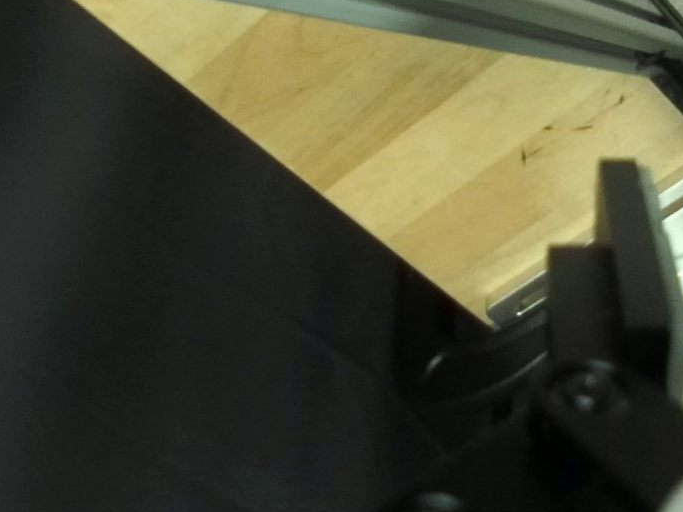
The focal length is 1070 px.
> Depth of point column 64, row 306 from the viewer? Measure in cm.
about 46.6 cm
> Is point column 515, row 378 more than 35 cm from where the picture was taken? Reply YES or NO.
YES
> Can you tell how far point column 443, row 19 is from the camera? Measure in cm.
about 23.5 cm
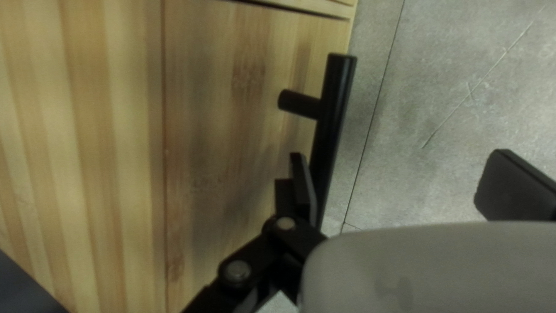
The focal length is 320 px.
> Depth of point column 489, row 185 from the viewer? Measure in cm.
about 14.1 cm
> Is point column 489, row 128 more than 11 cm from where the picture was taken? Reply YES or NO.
YES
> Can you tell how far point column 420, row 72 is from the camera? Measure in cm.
about 19.2 cm
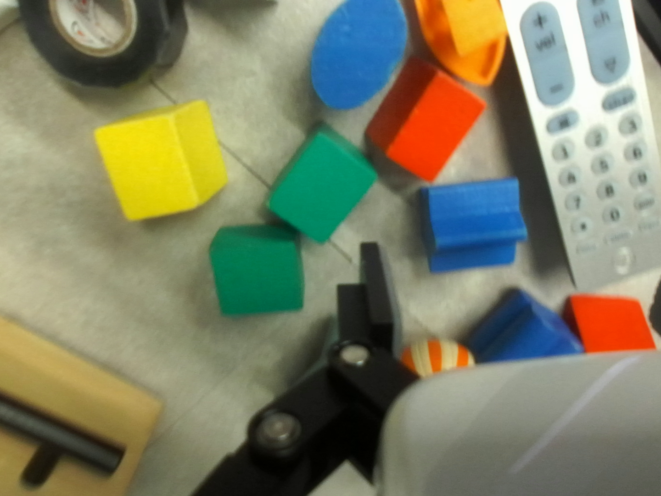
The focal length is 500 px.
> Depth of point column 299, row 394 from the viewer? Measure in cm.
about 10.8 cm
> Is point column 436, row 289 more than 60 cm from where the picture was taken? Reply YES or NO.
NO
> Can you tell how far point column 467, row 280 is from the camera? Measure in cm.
about 26.3 cm
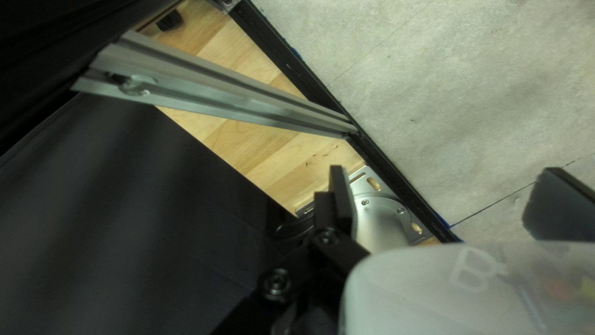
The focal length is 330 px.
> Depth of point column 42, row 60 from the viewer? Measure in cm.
about 9.8 cm
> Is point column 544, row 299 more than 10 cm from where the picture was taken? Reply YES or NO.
NO
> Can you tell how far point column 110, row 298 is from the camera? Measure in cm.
about 35.2 cm
